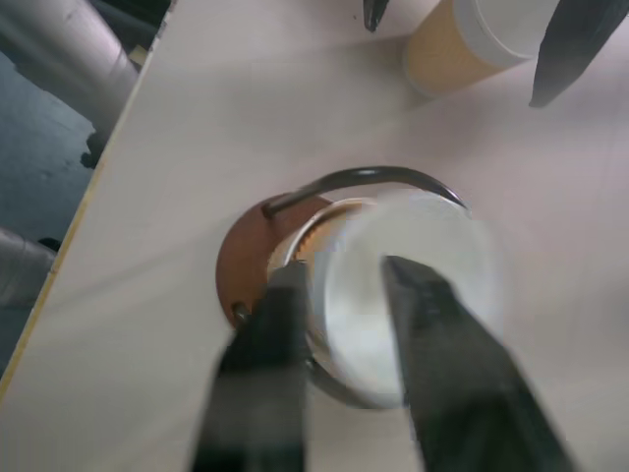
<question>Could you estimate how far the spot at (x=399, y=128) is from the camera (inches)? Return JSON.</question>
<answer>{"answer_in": 11.8}</answer>
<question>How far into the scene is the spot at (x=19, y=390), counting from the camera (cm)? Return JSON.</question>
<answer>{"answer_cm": 21.2}</answer>
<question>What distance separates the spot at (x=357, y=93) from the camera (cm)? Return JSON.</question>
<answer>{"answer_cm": 28.8}</answer>
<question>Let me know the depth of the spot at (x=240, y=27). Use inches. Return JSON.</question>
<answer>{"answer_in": 10.3}</answer>
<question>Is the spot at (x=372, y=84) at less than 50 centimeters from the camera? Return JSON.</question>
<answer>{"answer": true}</answer>
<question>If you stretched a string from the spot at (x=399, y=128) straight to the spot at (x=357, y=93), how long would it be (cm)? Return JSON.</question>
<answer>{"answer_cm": 4.3}</answer>
